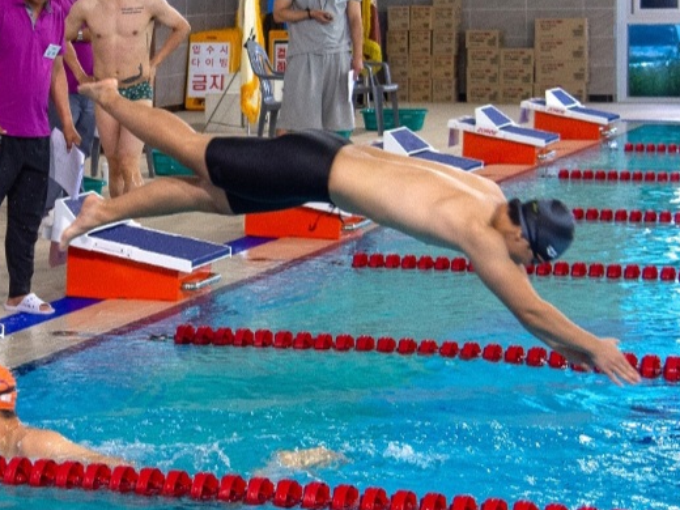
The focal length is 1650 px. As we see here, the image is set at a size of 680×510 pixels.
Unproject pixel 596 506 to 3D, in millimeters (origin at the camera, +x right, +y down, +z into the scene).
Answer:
(772, 758, 5082)

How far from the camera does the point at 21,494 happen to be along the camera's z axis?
5004 millimetres

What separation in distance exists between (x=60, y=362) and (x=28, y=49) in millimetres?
1498

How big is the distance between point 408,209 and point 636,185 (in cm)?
710

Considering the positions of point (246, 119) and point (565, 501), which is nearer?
point (565, 501)

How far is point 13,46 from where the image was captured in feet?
23.1

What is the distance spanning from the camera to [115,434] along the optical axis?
5620 mm

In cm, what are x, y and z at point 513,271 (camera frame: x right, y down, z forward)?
(47, 4, 458)

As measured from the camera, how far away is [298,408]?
601 cm

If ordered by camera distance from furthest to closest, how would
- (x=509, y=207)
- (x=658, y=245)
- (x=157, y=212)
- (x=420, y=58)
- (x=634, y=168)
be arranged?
(x=420, y=58) > (x=634, y=168) > (x=658, y=245) > (x=157, y=212) > (x=509, y=207)

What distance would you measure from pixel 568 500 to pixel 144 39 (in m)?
4.56

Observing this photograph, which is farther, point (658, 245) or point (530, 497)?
point (658, 245)

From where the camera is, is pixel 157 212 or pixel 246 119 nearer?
pixel 157 212

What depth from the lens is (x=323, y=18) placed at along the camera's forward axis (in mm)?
10101

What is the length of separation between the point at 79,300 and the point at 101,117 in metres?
1.40

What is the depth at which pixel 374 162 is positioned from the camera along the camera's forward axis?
16.7ft

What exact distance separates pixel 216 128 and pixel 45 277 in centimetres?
734

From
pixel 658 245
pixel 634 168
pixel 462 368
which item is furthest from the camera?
pixel 634 168

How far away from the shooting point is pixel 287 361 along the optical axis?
669 cm

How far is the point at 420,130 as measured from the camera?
1513 cm

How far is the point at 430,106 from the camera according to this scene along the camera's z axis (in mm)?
18024

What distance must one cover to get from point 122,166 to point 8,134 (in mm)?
1535

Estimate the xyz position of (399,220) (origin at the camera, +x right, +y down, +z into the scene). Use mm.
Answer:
(176, -103, 4919)
